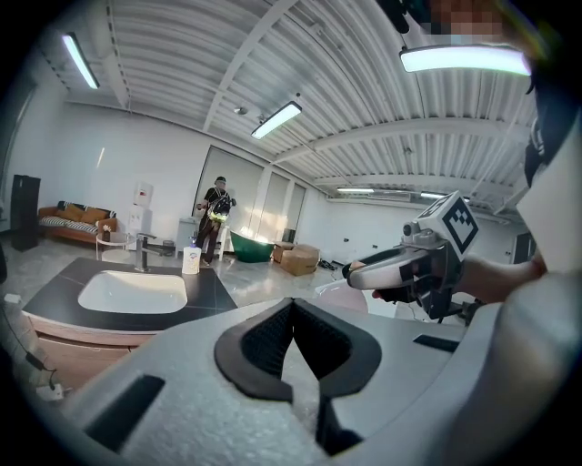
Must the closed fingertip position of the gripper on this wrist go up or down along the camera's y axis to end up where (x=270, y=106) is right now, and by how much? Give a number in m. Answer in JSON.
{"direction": "up", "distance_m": 2.055}

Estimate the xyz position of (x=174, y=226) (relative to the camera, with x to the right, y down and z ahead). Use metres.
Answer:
(-2.576, -0.119, 2.455)

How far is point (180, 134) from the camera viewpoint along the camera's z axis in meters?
2.109

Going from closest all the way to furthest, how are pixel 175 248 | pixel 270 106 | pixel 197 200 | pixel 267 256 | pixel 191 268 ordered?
pixel 191 268 → pixel 270 106 → pixel 175 248 → pixel 197 200 → pixel 267 256

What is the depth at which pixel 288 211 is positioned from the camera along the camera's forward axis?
183.34 inches

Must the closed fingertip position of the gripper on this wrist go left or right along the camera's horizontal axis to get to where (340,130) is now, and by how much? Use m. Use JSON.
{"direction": "right", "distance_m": 0.849}

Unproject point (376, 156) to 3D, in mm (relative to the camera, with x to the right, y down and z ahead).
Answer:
(1801, -1605, 2418)

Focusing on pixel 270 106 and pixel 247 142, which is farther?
pixel 247 142

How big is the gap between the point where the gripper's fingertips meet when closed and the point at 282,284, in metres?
2.608

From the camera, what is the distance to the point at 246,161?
3.376 metres

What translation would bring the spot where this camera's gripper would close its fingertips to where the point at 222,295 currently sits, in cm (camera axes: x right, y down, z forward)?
(-32.2, 23.4, 43.7)

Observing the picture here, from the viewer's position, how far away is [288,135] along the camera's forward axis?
2.494 metres

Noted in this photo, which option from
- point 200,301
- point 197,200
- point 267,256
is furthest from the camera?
point 267,256

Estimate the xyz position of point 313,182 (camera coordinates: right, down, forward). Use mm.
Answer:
(746, -1724, 4611)

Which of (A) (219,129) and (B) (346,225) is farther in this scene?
(B) (346,225)

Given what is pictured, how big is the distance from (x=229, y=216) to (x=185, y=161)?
1676 millimetres

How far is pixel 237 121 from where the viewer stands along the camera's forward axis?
2182 mm

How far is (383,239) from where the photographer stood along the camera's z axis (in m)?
3.985

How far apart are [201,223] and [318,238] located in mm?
4339

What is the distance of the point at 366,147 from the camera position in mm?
2282

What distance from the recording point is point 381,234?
4039mm

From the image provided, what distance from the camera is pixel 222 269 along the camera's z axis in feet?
8.061

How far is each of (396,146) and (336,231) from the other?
3.633 metres

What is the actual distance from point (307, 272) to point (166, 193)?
149.32 inches

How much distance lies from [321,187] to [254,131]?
3.430m

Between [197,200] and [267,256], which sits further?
[267,256]

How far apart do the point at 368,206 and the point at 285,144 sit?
11.291ft
